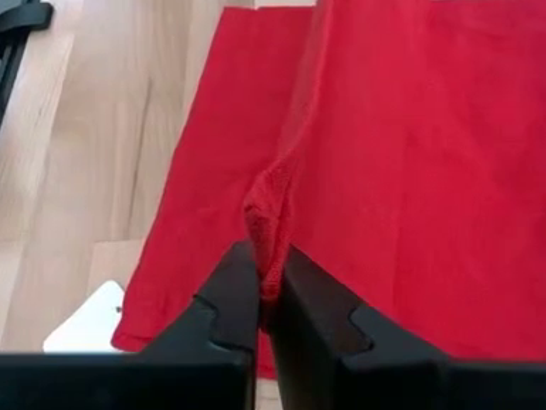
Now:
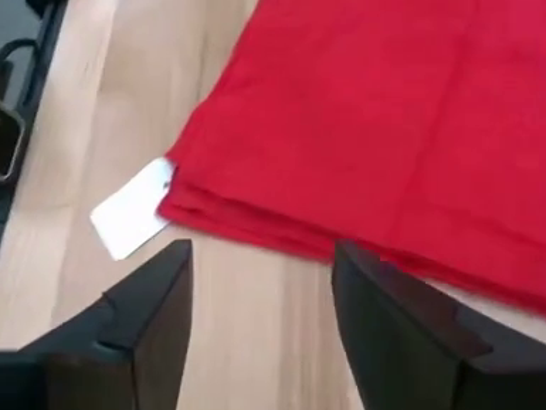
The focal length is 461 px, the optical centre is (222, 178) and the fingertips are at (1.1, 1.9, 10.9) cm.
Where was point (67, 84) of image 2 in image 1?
[22, 123]
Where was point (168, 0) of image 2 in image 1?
[118, 45]
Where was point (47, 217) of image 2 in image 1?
[0, 250]
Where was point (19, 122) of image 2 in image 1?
out of view
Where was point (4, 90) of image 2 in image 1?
out of view
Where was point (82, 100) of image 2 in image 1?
[37, 137]
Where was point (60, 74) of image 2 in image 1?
[16, 114]
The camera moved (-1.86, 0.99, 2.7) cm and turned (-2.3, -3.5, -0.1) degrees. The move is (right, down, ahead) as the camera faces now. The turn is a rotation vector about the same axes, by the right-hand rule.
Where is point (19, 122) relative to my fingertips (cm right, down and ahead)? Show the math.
In image 1: out of view, so can't triangulate
Estimated depth: about 27.5 cm
Right of the camera = (x - centre x) * depth / focal length = (19 - 222) * 27.5 / 461 = -12.1 cm
Down from the camera = (y - centre y) * depth / focal length = (122 - 178) * 27.5 / 461 = -3.3 cm
From the fingertips = (right, down, depth) - fingertips = (-12.1, -3.3, 27.5) - (1.1, 1.9, 10.9) = (-13.2, -5.2, 16.6) cm
Is that point where the fingertips would close? no
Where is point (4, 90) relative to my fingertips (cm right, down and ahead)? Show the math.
In image 1: out of view, so can't triangulate
Estimated depth: about 28.2 cm
Right of the camera = (x - centre x) * depth / focal length = (4 - 222) * 28.2 / 461 = -13.3 cm
Down from the camera = (y - centre y) * depth / focal length = (90 - 178) * 28.2 / 461 = -5.4 cm
From the fingertips = (right, down, depth) - fingertips = (-13.3, -5.4, 28.2) - (1.1, 1.9, 10.9) = (-14.4, -7.3, 17.3) cm
Is that point where the fingertips would close? no
